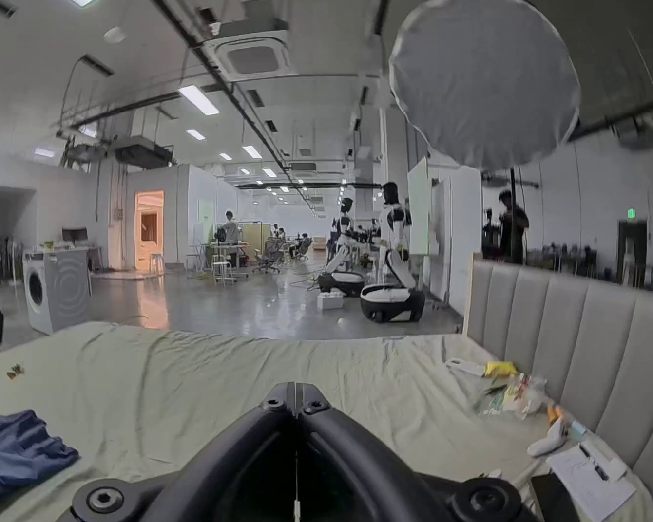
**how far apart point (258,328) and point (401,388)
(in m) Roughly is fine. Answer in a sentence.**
They're about 2.4 m apart.

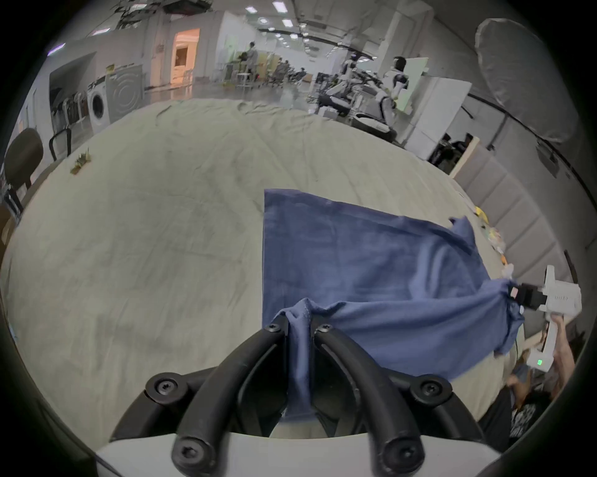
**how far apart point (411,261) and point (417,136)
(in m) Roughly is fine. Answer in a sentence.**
They're about 3.4 m apart.

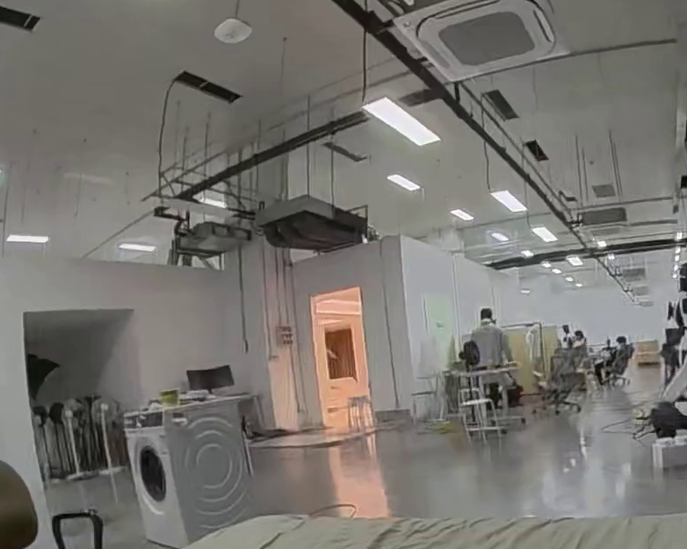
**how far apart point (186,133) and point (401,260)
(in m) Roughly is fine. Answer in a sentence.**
They're about 4.3 m apart.

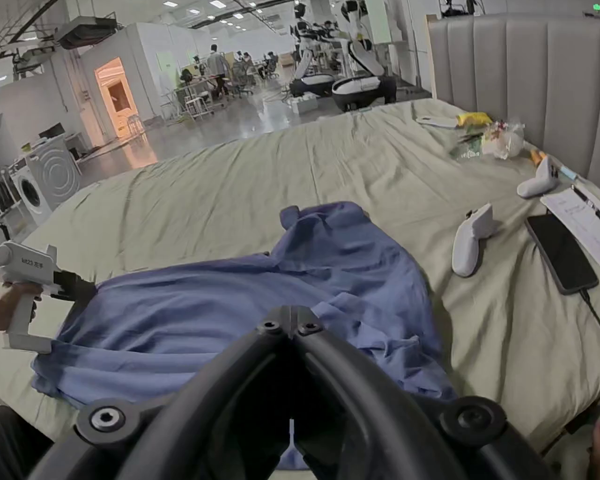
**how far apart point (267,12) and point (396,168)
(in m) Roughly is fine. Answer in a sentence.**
They're about 7.5 m apart.

